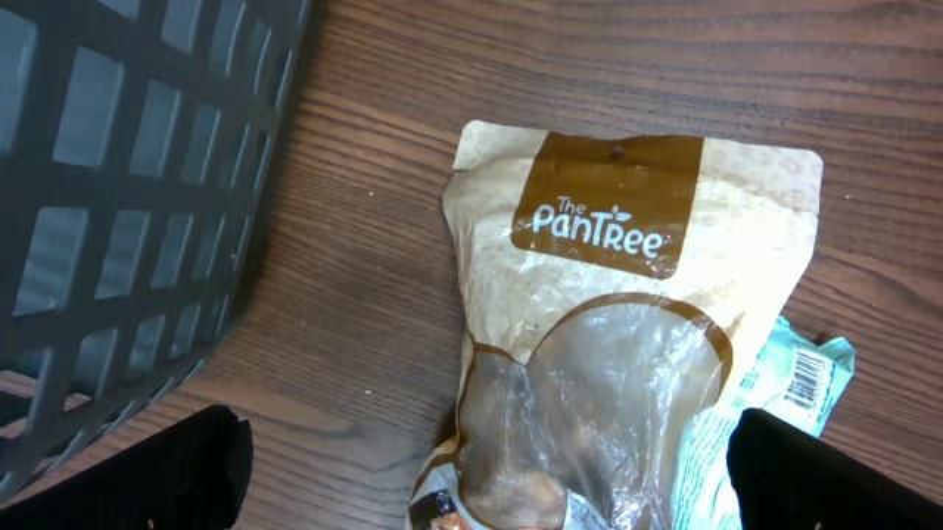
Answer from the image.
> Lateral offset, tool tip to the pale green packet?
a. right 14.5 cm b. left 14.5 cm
a
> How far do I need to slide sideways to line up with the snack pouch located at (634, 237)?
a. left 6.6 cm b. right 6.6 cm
b
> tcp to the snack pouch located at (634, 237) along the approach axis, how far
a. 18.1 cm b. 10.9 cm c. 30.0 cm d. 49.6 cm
b
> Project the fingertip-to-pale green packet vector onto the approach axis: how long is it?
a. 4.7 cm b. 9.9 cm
b
